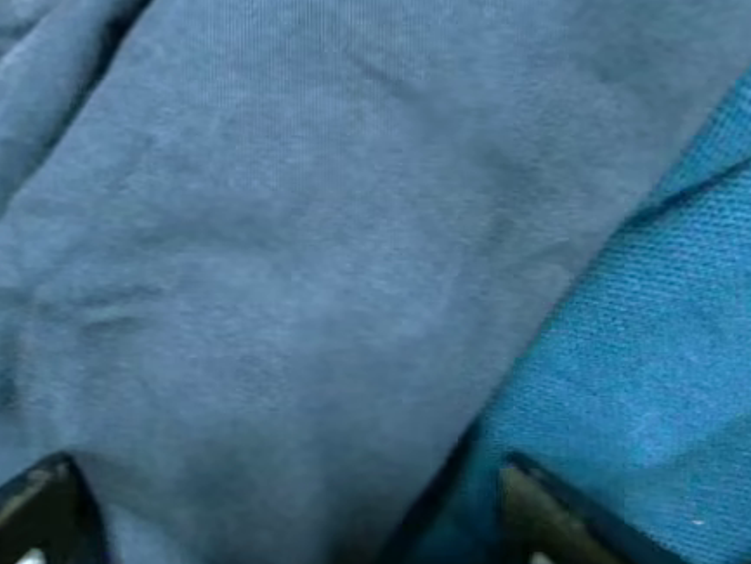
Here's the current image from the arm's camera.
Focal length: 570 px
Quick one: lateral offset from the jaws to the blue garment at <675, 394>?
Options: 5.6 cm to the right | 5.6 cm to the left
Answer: 5.6 cm to the right
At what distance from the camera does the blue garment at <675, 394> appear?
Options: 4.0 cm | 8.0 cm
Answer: 8.0 cm
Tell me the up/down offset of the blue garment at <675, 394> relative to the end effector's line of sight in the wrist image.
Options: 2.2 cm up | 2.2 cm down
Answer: 2.2 cm up
